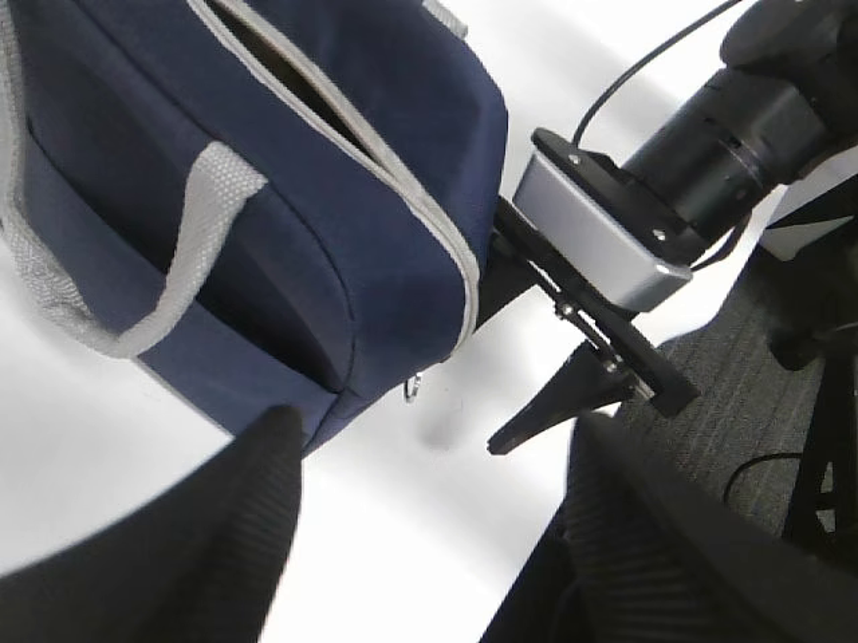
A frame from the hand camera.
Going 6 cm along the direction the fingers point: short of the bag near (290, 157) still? yes
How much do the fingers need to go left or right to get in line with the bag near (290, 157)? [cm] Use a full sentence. To line the gripper up with the bag near (290, 157), it needs to move 4 cm to the left.
